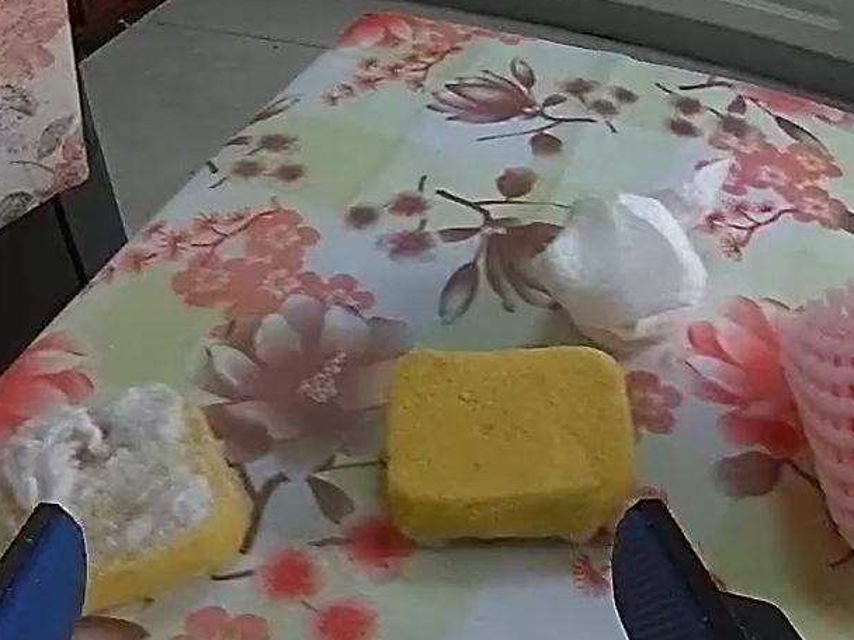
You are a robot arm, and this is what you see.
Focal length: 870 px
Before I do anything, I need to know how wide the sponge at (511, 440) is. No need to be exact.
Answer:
7 centimetres
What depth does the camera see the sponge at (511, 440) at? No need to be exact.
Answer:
22 centimetres
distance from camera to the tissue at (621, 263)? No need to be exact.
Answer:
26 centimetres
